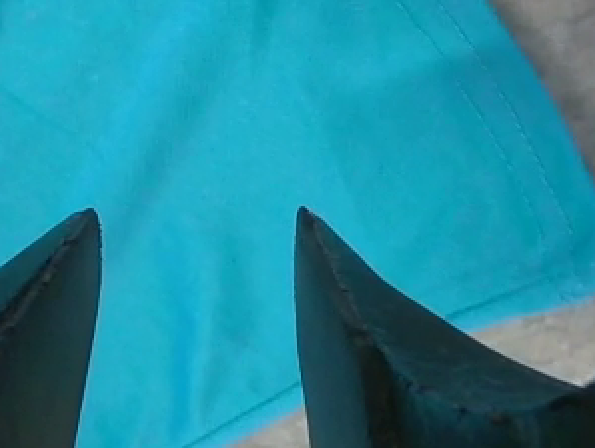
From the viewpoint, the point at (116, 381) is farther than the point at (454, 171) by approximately 6.0 cm.
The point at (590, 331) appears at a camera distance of 23.0 cm.
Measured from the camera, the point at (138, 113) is 23.3 cm away.
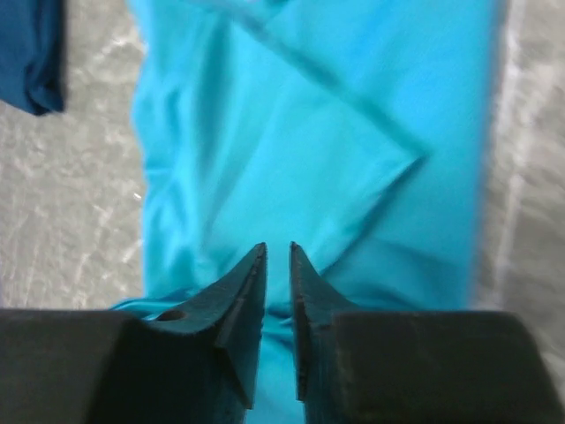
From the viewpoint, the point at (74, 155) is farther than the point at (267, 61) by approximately 14.3 cm.
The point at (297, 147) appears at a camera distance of 18.7 cm.
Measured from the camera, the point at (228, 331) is 6.7 cm away.
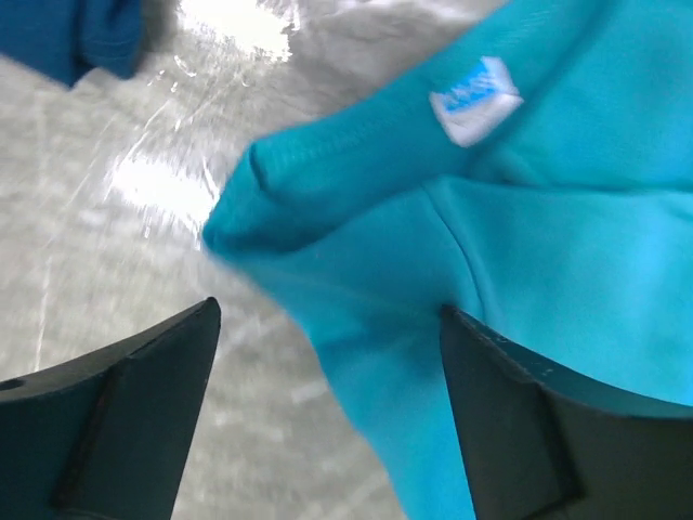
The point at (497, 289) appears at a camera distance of 17.3 cm.
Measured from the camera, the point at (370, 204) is 16.2 cm away.
